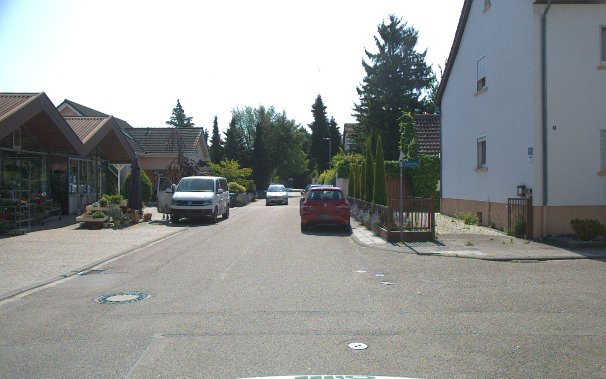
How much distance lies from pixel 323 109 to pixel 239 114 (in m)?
11.5

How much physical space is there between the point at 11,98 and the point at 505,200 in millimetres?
17488

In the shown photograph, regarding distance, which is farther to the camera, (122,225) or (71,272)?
(122,225)

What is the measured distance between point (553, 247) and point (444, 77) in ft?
38.7

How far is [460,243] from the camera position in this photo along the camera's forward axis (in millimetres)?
13502

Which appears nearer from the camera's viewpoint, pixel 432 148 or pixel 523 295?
pixel 523 295

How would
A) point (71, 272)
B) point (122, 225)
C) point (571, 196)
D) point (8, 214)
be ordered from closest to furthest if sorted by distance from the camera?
point (71, 272) < point (571, 196) < point (8, 214) < point (122, 225)

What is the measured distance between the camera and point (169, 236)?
16.7 meters

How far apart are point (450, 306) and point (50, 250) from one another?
35.2 feet

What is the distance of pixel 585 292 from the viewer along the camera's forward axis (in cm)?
754

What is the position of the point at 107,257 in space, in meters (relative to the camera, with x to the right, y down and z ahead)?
(-4.70, 1.58, 11.92)

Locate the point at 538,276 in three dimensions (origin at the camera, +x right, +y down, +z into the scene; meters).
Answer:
(4.00, 1.48, 8.84)

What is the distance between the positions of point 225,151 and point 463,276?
5226 cm

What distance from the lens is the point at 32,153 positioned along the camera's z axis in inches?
807

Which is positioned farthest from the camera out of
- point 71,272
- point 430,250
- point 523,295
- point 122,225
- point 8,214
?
point 122,225

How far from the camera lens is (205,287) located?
313 inches

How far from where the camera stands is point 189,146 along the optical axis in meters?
45.0

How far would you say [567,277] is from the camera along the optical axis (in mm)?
8626

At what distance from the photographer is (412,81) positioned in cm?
5561

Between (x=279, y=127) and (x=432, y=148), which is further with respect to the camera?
(x=279, y=127)

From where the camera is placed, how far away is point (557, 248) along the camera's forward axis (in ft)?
40.3

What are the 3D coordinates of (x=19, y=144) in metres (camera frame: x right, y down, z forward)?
(-11.08, -1.53, 19.59)

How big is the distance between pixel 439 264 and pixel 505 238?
527cm
